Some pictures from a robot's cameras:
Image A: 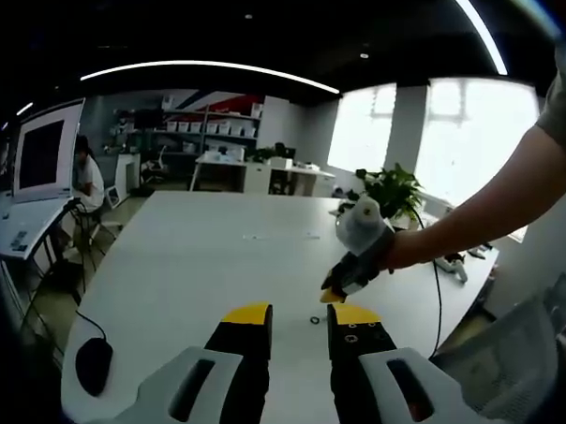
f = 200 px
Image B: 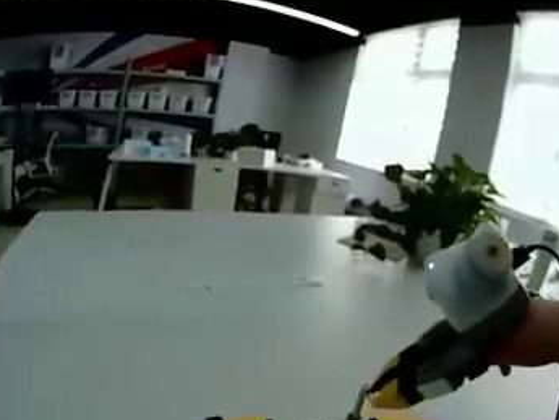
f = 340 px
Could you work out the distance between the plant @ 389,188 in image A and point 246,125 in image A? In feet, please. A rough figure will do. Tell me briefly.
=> approx 16 feet
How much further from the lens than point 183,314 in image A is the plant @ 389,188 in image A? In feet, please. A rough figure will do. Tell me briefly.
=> About 2 feet.
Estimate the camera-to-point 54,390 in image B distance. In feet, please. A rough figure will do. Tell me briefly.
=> Roughly 1 foot.
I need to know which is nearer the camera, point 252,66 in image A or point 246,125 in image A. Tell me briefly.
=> point 252,66 in image A
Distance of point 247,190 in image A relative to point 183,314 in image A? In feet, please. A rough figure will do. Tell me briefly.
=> My estimate is 9 feet.
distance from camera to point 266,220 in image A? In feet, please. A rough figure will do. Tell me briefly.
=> Its depth is about 3 feet.
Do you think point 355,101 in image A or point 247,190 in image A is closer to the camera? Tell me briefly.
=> Point 247,190 in image A, I think.
